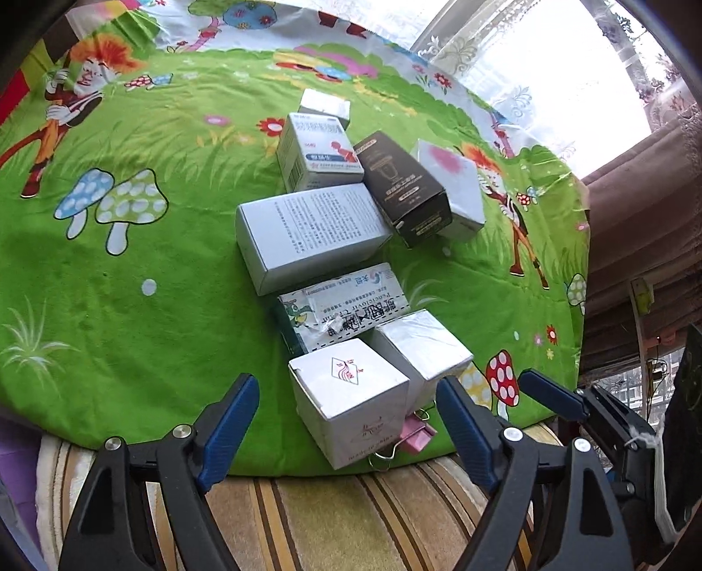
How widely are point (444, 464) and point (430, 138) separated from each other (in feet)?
1.245

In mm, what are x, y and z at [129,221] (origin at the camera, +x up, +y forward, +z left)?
(52, 126, 138)

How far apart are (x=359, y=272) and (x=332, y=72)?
1.134ft

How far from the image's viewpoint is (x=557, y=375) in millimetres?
270

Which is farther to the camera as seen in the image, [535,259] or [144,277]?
[535,259]

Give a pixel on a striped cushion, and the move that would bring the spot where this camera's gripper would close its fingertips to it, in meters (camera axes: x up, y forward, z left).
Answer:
[351,517], offset (-0.082, -0.017, -0.003)

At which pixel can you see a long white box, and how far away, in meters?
(308, 233), 0.136 meters

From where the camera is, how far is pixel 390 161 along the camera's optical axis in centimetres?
16.2

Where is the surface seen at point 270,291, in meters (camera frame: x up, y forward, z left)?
(0.007, 0.148, 0.043)

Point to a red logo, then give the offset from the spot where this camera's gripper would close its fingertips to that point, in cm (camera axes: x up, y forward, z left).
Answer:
[346, 371], offset (0.6, -1.6, 0.0)

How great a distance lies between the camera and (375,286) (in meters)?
0.156

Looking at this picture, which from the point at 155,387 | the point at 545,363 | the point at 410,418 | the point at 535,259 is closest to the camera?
the point at 155,387

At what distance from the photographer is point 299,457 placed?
0.425ft

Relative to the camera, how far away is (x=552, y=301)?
0.314 meters

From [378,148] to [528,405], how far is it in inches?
11.13

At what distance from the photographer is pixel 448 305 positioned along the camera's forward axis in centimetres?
21.2

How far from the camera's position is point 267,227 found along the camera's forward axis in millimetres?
128

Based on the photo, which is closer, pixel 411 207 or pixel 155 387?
pixel 155 387

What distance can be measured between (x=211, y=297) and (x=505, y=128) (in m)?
0.658

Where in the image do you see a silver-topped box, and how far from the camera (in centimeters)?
[420, 348], 13.6 centimeters

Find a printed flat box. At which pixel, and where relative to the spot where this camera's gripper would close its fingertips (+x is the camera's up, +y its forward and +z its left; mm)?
(346,307), offset (33, 14, 0)

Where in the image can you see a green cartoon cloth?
[131, 273]

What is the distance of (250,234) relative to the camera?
123mm
